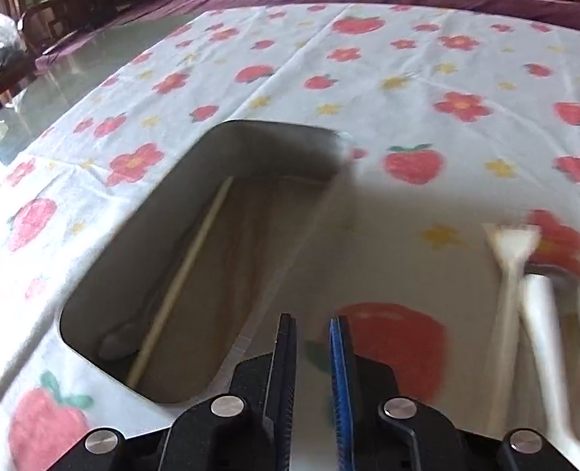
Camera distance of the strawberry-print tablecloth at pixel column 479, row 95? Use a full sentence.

The strawberry-print tablecloth at pixel column 479, row 95 lies at roughly 36.9 cm from the camera.

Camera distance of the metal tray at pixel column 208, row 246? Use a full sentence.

The metal tray at pixel column 208, row 246 lies at roughly 29.8 cm from the camera.

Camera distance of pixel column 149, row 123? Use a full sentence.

Pixel column 149, row 123 lies at roughly 45.6 cm from the camera.

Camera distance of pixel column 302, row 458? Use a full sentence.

Pixel column 302, row 458 lies at roughly 18.7 cm from the camera.

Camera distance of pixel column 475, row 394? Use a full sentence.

Pixel column 475, row 394 lies at roughly 18.9 cm from the camera.

